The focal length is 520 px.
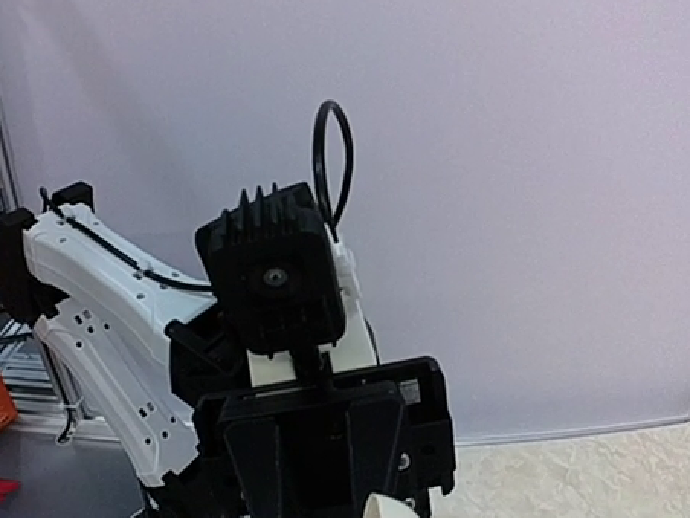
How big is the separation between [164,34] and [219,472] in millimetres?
452

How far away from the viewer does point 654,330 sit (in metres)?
0.660

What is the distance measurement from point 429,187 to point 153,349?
1.154 feet

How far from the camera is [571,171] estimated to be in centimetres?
55.9

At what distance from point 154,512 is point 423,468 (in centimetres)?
37.5

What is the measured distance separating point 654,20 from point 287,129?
43.4 centimetres

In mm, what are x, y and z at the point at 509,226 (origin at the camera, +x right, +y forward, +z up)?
(191, 588, 38)

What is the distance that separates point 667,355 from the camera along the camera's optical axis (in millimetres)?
680

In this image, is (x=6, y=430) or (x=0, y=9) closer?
(x=0, y=9)

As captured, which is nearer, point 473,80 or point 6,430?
point 473,80

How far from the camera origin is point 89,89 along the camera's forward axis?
19.90 inches

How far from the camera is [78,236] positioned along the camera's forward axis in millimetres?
379

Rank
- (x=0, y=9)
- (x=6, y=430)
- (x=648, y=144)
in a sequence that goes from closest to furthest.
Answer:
(x=0, y=9), (x=648, y=144), (x=6, y=430)

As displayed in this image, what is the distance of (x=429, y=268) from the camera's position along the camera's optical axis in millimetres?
610

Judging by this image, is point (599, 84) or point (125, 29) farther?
point (599, 84)

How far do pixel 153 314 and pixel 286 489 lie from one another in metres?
0.213

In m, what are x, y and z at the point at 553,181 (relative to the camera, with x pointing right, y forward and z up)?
(0.239, 0.563, 0.090)

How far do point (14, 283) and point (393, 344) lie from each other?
0.448 m

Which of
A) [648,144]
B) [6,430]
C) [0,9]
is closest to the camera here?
[0,9]

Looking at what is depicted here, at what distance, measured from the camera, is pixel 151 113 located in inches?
20.55

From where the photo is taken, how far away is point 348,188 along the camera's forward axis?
54.8 centimetres

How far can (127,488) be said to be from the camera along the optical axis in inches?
23.23

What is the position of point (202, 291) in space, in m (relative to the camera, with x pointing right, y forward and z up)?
(-0.103, 0.367, -0.023)
